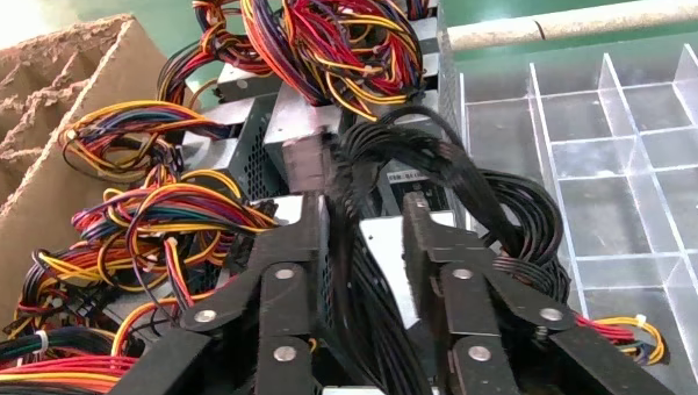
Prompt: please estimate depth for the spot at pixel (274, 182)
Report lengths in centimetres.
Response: That's 43.8 centimetres.

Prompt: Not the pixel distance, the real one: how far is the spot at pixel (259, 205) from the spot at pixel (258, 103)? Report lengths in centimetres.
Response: Approximately 13.6 centimetres.

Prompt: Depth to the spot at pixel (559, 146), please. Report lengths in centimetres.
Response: 51.3 centimetres.

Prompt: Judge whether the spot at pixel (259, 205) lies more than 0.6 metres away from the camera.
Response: no

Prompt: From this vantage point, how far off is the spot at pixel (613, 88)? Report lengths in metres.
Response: It's roughly 0.542 metres from the lens.

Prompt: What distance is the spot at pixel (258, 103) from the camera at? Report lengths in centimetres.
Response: Estimated at 44.7 centimetres.

